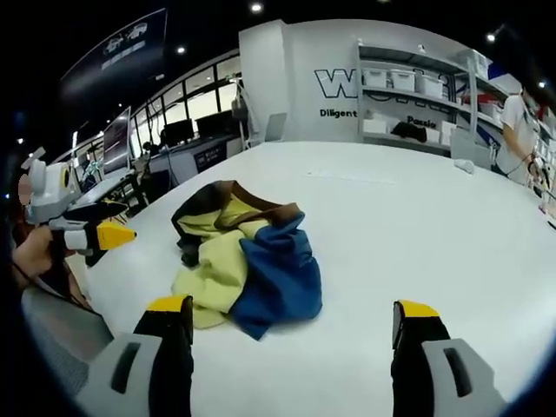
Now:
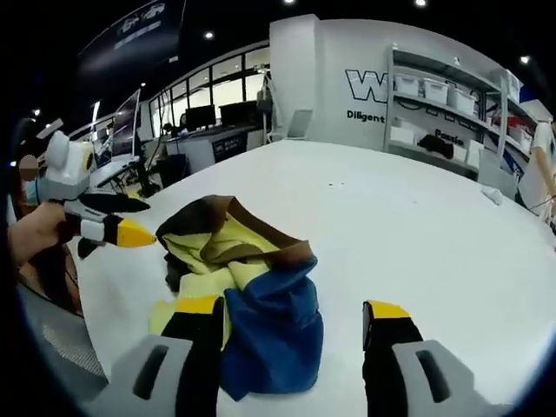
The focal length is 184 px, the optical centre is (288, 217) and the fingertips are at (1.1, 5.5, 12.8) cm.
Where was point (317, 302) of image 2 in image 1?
[310, 247]
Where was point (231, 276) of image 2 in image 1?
[241, 232]
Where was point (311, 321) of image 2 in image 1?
[308, 261]
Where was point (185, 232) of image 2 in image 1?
[198, 212]
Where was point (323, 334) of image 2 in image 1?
[320, 275]
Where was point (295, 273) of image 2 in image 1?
[290, 222]
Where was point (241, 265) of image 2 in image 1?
[248, 223]
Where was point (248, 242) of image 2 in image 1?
[251, 210]
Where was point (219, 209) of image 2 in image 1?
[225, 190]
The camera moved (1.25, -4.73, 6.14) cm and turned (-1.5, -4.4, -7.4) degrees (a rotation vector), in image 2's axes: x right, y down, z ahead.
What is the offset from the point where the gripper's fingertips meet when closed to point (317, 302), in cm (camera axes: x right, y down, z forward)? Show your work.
In image 1: (310, 247)
Lens distortion: too large to triangulate
Estimated depth ≈ 16.4 cm
Right of the camera ≈ 2.9 cm
Down from the camera ≈ 8.3 cm
Offset = (right, down, depth) − fingertips = (2.9, 8.3, 16.4) − (1.1, 5.5, 12.8) = (1.8, 2.8, 3.6) cm
Between the fingers? no
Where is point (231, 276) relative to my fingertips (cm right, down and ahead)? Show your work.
In image 1: (241, 232)
Lens distortion: too large to triangulate
Estimated depth ≈ 16.0 cm
Right of the camera ≈ -5.3 cm
Down from the camera ≈ 5.5 cm
Offset = (right, down, depth) − fingertips = (-5.3, 5.5, 16.0) − (1.1, 5.5, 12.8) = (-6.4, 0.0, 3.2) cm
Between the fingers? no
